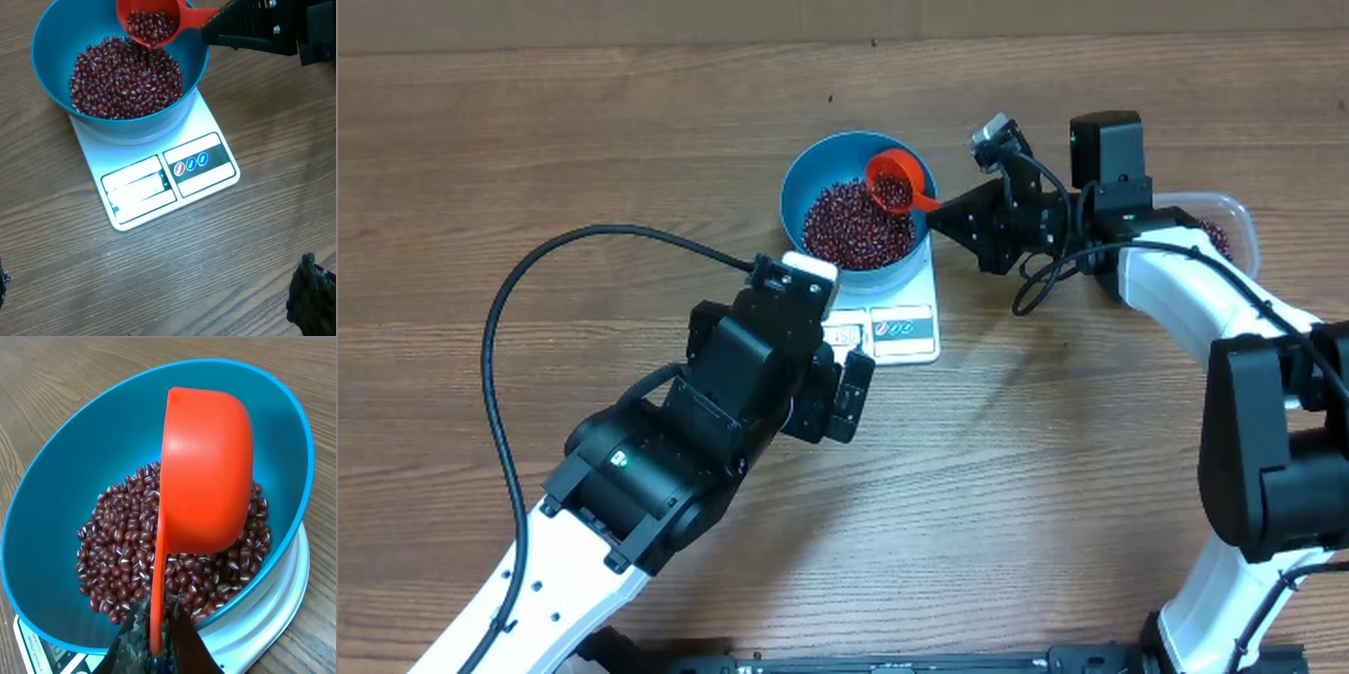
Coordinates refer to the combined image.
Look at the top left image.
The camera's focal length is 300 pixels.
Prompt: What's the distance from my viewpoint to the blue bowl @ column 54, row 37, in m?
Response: Estimated at 0.30 metres.

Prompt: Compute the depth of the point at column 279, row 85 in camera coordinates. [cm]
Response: Its depth is about 40 centimetres.

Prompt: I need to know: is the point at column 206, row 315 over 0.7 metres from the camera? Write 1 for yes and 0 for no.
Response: 0

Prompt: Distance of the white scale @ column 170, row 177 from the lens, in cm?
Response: The depth is 33 centimetres.

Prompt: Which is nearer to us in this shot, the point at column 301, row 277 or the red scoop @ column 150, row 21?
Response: The point at column 301, row 277 is nearer the lens.

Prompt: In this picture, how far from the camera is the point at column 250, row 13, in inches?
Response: About 10 inches.

